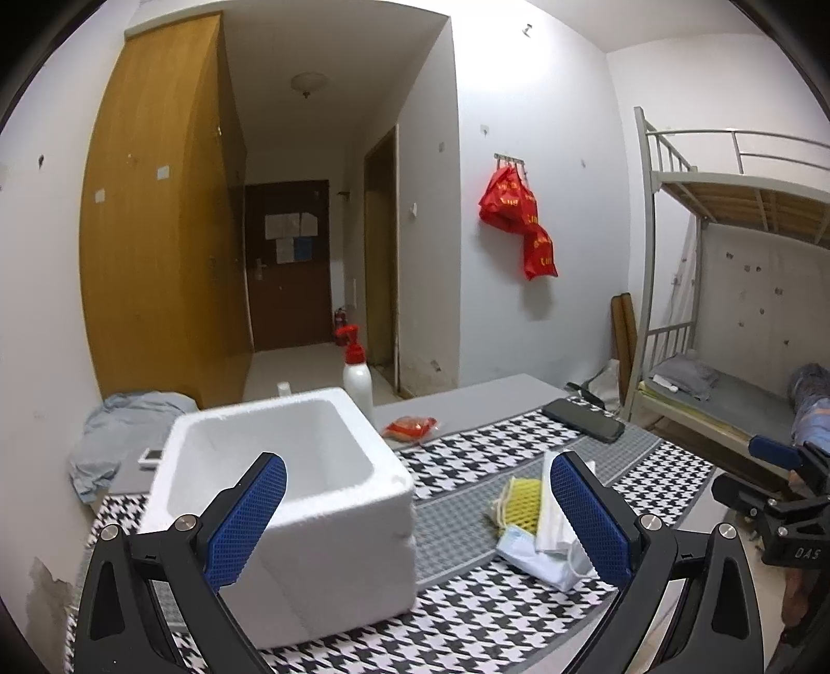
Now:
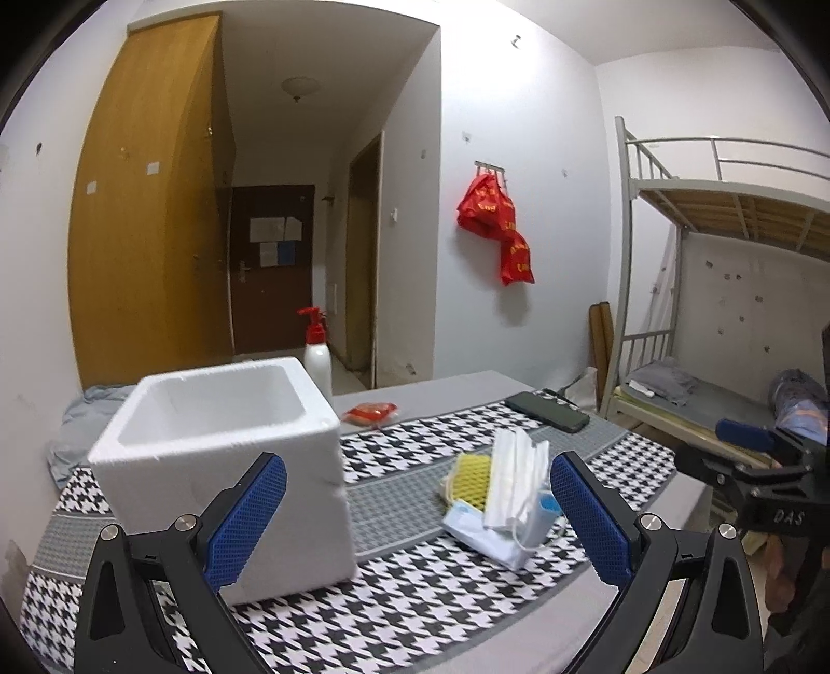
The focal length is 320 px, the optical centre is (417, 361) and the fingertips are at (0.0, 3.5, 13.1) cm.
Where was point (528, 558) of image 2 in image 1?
[577, 580]
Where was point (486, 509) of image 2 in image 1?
[537, 533]
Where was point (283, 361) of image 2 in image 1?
[330, 393]
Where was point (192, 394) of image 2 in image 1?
[231, 431]
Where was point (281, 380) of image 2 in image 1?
[331, 417]
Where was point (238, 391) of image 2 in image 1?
[282, 426]
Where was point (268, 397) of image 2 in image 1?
[316, 432]
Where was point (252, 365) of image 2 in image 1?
[296, 399]
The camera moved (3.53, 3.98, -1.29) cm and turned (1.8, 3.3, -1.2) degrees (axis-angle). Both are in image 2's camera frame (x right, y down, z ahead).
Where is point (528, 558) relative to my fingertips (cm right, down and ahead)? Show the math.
In image 1: (577, 580)
Lens distortion: too large to triangulate
Estimated depth: about 23.8 cm
Right of the camera: about 10.1 cm
Down from the camera: about 18.0 cm
Offset = (right, down, depth) - fingertips = (10.1, 18.0, 23.8) - (0.0, 3.5, 13.1) = (10.1, 14.5, 10.7) cm
Between the fingers? no
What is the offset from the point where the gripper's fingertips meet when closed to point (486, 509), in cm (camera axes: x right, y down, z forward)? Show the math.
In image 1: (537, 533)
Lens distortion: too large to triangulate
Estimated depth: about 28.9 cm
Right of the camera: about 6.9 cm
Down from the camera: about 14.8 cm
Offset = (right, down, depth) - fingertips = (6.9, 14.8, 28.9) - (0.0, 3.5, 13.1) = (6.9, 11.3, 15.8) cm
Between the fingers? no
